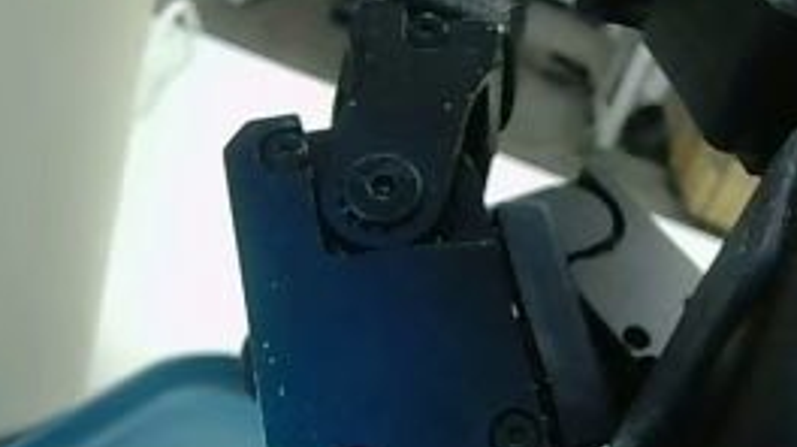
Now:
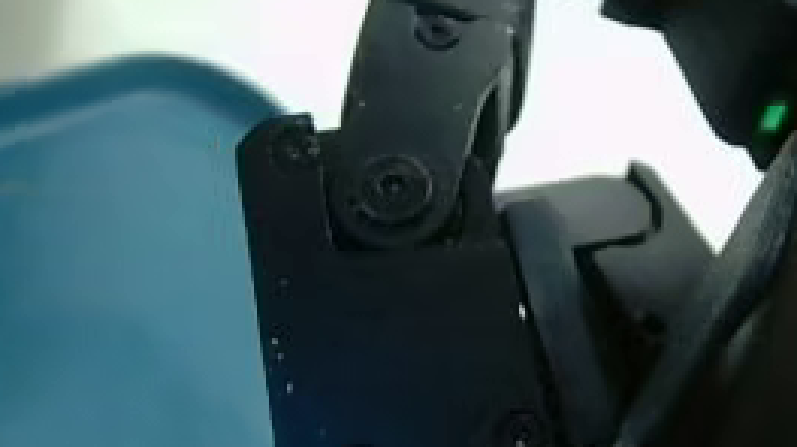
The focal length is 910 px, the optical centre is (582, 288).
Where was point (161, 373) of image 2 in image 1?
out of view
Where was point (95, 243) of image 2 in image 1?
out of view
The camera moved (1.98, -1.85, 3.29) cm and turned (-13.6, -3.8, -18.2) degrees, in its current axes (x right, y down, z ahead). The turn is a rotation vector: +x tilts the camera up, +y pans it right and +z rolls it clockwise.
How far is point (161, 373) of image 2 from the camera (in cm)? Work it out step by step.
In image 1: out of view, so can't triangulate
Depth by eye ≈ 21.6 cm
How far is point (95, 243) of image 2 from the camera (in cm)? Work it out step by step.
In image 1: out of view, so can't triangulate
Depth by eye ≈ 22.5 cm
